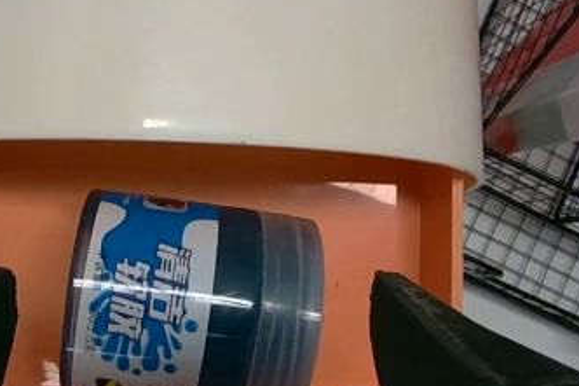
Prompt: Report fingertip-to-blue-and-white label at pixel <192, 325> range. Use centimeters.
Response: 4.0cm.

